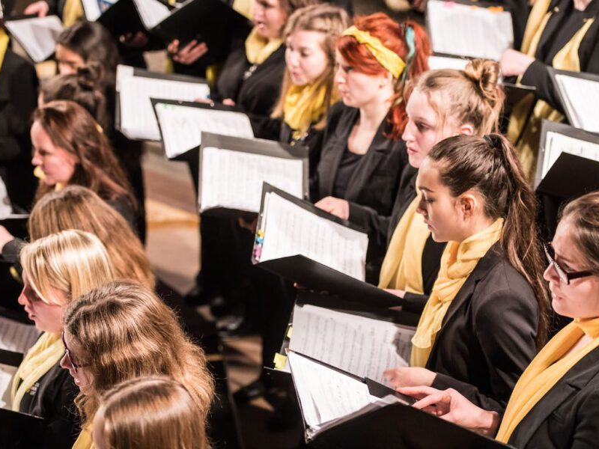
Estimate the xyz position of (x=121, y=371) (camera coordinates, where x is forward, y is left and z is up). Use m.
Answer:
(3.65, 0.39, -0.33)

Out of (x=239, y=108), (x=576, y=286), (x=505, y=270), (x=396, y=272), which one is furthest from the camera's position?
(x=239, y=108)

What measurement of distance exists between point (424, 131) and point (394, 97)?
97cm

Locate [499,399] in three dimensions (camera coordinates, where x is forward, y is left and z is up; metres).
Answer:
(4.05, -0.49, -0.43)

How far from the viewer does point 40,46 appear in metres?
8.66

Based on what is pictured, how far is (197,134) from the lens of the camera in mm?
6450

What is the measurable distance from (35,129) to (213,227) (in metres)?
2.58

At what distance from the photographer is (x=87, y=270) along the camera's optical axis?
4.74m

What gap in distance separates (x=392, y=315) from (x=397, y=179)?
44.9 inches

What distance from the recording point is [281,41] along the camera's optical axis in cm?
767

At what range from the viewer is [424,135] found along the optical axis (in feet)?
16.5

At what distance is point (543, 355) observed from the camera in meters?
3.73

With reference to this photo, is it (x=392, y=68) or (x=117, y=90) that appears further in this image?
(x=117, y=90)

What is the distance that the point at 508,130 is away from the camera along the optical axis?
6265mm

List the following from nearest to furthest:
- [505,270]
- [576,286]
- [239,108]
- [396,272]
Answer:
[576,286], [505,270], [396,272], [239,108]

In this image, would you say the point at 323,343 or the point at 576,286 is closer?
the point at 576,286

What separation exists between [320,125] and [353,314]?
2111mm

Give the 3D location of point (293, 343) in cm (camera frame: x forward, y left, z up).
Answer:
(447, 2, -32)

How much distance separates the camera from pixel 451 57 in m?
5.93

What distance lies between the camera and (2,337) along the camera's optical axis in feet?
18.1

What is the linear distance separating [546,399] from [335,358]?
1090 mm

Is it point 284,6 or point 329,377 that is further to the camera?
point 284,6

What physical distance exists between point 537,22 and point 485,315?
107 inches
